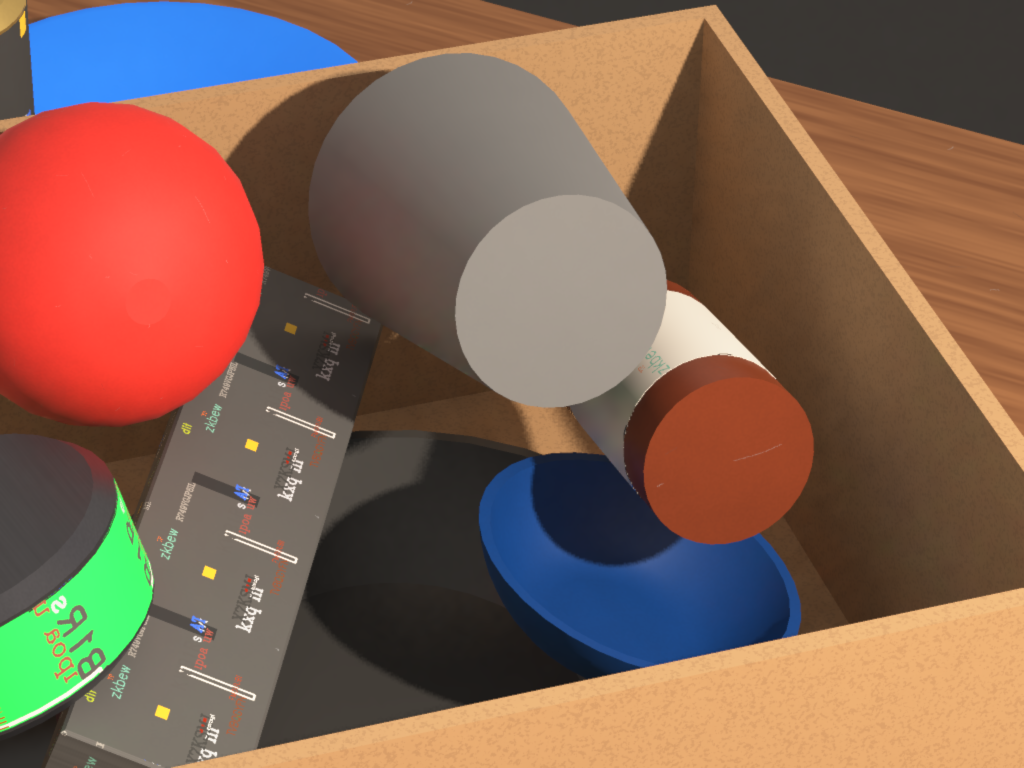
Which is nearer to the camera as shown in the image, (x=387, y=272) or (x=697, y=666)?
(x=697, y=666)

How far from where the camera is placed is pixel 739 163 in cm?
102.1

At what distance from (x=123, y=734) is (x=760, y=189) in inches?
10.46

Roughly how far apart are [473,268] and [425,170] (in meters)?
0.043

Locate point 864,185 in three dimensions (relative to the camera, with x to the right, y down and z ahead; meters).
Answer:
(0.112, -0.063, 1.177)

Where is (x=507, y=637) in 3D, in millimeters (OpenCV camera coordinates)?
(-1, 67, 977)

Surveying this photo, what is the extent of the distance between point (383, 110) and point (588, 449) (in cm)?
15.4

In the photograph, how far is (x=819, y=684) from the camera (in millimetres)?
825

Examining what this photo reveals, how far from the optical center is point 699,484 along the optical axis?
0.915 metres

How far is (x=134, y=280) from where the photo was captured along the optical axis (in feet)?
2.912

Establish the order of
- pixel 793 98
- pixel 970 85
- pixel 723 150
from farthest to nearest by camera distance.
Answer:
1. pixel 970 85
2. pixel 793 98
3. pixel 723 150

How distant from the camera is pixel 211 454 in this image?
0.923 metres

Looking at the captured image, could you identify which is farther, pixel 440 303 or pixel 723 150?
pixel 723 150

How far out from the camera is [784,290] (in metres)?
1.005

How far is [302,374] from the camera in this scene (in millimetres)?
960

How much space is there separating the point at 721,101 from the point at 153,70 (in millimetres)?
251

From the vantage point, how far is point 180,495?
2.976 ft

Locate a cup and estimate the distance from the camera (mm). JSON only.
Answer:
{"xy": [487, 230], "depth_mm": 885}
